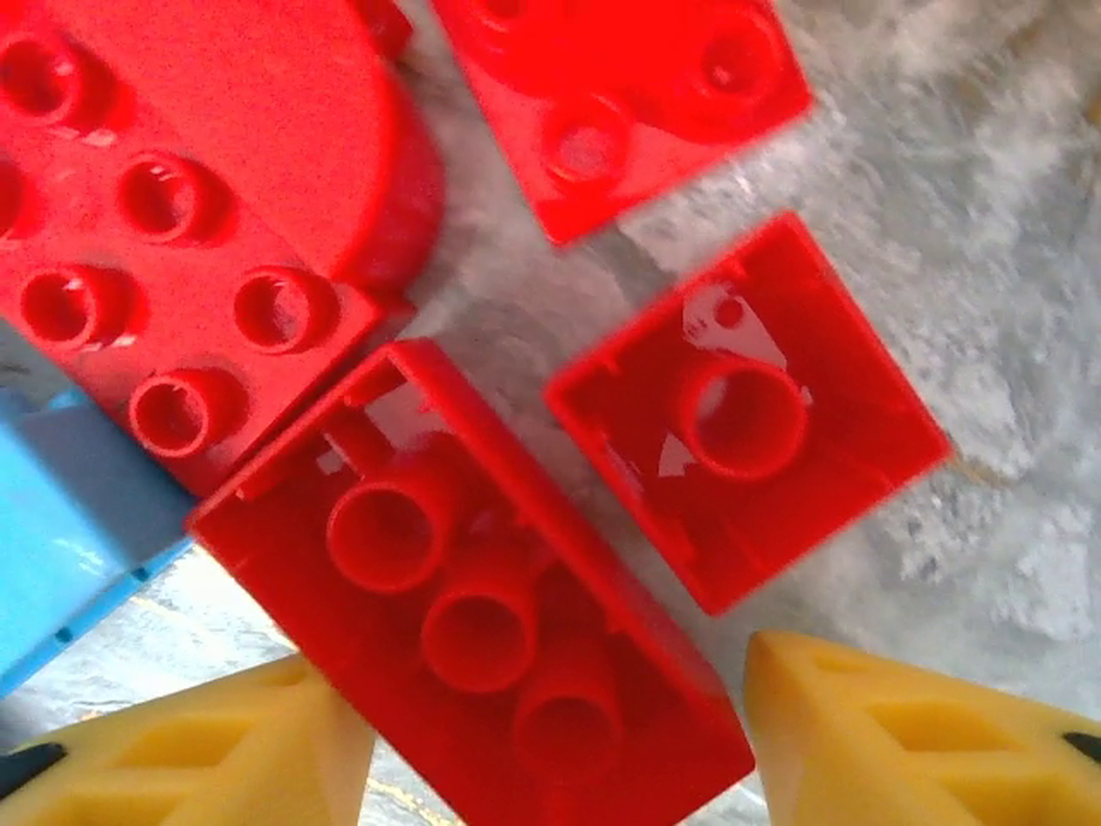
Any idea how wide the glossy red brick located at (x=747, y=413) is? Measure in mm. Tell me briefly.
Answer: Best guess: 31 mm.
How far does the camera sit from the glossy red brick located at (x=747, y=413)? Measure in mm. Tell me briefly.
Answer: 80 mm, roughly.
